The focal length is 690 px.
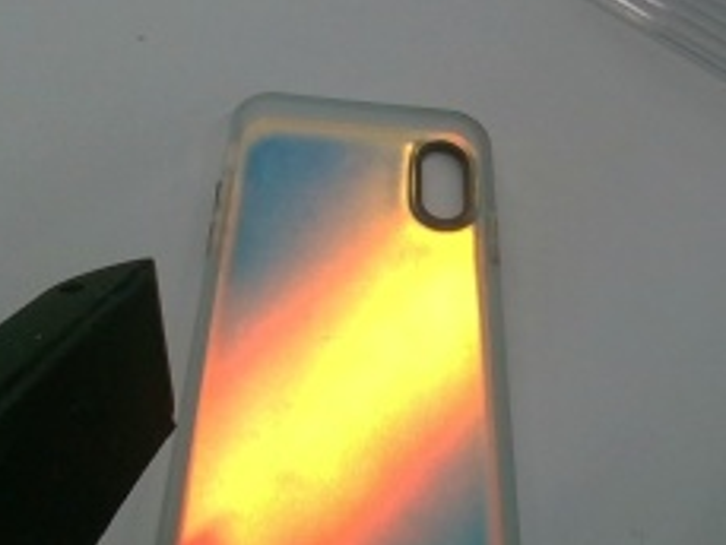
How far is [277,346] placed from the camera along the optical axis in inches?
6.83

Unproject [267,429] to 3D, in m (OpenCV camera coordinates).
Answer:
(-0.022, 0.036, 0.163)

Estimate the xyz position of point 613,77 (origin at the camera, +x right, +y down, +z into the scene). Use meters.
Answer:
(0.089, -0.069, 0.236)

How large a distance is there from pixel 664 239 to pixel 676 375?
45mm

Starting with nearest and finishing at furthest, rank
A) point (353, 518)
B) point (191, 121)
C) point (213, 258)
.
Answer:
point (353, 518) < point (213, 258) < point (191, 121)

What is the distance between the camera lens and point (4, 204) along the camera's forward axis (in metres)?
0.188

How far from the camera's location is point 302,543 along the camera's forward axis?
150 mm

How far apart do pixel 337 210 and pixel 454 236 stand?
0.034 meters

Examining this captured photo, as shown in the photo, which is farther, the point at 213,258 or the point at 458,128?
the point at 458,128

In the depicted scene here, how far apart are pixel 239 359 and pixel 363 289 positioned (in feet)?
0.120

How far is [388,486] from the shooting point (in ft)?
0.517

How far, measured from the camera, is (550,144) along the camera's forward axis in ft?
0.711

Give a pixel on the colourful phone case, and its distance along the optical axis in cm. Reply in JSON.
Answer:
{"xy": [350, 384], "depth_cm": 17.0}

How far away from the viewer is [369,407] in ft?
0.548

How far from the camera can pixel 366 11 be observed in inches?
9.46

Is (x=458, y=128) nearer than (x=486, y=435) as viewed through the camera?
No

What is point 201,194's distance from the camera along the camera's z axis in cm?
19.5

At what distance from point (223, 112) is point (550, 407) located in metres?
0.127
